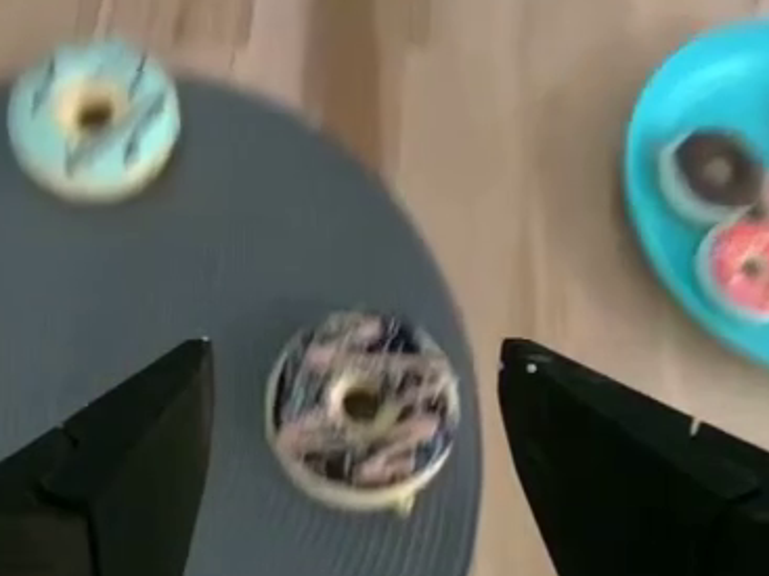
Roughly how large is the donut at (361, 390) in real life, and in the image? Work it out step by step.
Actual size ≈ 8.5 cm
Edge pixels: (358, 510), (366, 313)
Size in the image = √((366 - 358)² + (510 - 313)²) = 197 px
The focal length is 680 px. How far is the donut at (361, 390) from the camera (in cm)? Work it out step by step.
Distance = focal length · actual size / size in the image = 680 · 8.5 / 197 = 29.3 cm
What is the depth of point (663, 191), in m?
0.35
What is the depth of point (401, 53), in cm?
39.4
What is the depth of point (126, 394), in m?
0.08
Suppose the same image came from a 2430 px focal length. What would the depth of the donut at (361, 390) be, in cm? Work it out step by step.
Distance = focal length · actual size / size in the image = 2430 · 8.5 / 197 = 104.8 cm
